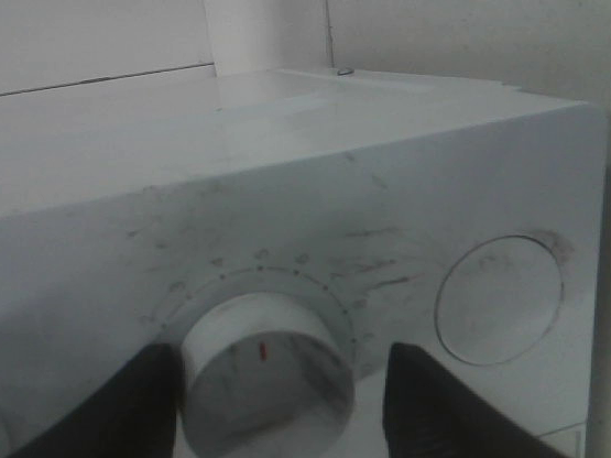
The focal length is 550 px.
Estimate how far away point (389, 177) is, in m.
0.122
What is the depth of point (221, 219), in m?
0.116
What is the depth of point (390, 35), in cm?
27.2
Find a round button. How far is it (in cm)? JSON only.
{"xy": [498, 297], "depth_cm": 13.8}
